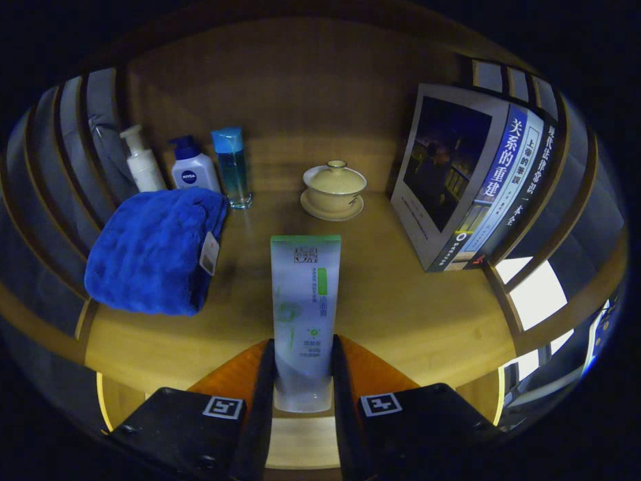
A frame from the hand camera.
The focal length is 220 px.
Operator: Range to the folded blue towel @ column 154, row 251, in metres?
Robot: Looks like 0.203 metres.
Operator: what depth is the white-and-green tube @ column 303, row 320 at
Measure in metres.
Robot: Approximately 0.117 metres.
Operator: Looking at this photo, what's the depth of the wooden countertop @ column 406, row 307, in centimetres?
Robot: About 22.4 centimetres.
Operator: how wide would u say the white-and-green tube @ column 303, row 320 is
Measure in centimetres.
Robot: 3.4 centimetres wide.
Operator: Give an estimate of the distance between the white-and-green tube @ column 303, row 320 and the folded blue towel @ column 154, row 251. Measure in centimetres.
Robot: Close to 18.6 centimetres.
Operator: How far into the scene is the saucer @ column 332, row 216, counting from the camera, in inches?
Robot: It's about 12.0 inches away.
